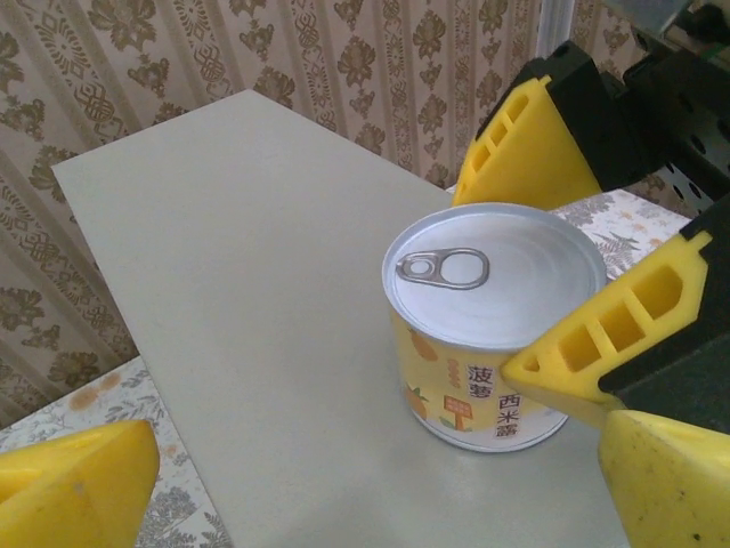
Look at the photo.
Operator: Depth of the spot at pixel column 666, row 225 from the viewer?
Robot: It's roughly 74.7 cm from the lens.
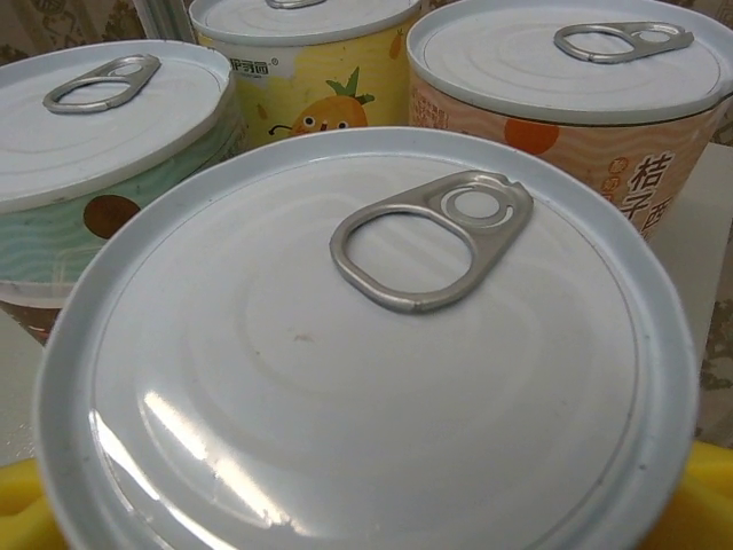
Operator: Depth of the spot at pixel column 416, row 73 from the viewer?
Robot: It's roughly 10.3 cm from the lens.
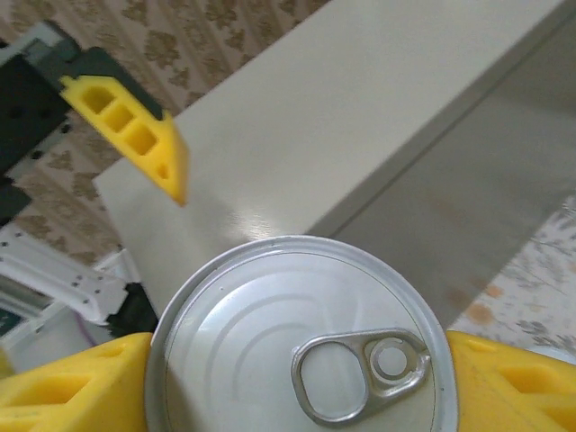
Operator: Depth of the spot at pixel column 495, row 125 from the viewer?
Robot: It's roughly 26.1 cm from the lens.
